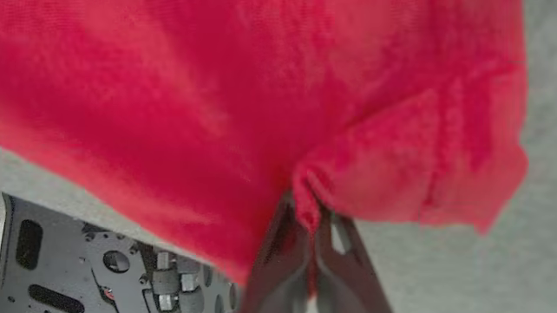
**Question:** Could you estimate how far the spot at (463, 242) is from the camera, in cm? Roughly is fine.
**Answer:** 15 cm

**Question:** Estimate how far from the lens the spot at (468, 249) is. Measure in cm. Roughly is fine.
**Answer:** 15 cm

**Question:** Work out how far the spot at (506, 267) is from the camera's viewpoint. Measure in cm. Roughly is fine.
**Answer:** 16 cm

